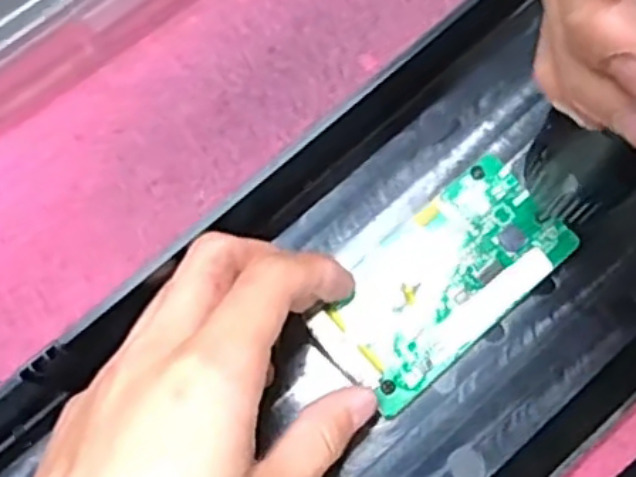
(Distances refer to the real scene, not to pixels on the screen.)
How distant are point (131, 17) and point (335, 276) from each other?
14.8 cm

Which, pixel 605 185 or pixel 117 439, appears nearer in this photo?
pixel 117 439

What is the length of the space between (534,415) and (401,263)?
0.071 meters

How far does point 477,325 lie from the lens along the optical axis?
0.965ft

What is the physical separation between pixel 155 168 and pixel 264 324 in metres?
0.109

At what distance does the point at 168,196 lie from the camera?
0.323m

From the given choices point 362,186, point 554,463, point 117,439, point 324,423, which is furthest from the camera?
point 362,186

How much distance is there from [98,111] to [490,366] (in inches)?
7.17

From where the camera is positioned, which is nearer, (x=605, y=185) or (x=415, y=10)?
(x=605, y=185)

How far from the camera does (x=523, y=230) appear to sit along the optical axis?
0.300 metres

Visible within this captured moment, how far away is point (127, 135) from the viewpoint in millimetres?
330

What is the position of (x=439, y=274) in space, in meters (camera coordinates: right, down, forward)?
(0.044, 0.013, 0.300)

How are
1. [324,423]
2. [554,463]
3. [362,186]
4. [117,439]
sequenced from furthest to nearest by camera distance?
[362,186] > [554,463] > [324,423] > [117,439]

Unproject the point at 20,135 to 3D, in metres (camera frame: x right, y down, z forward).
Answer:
(-0.117, -0.041, 0.328)

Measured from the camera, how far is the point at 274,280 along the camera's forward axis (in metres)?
0.253

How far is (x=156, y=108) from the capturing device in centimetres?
33.4

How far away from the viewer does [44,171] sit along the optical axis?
325 millimetres

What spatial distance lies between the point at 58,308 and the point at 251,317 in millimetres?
105

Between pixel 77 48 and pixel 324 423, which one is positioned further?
pixel 77 48

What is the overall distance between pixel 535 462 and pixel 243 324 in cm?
12.1

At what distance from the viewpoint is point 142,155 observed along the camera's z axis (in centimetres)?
32.7

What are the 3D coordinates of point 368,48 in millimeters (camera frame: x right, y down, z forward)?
(20, -77, 335)

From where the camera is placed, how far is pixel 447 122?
31.8 centimetres
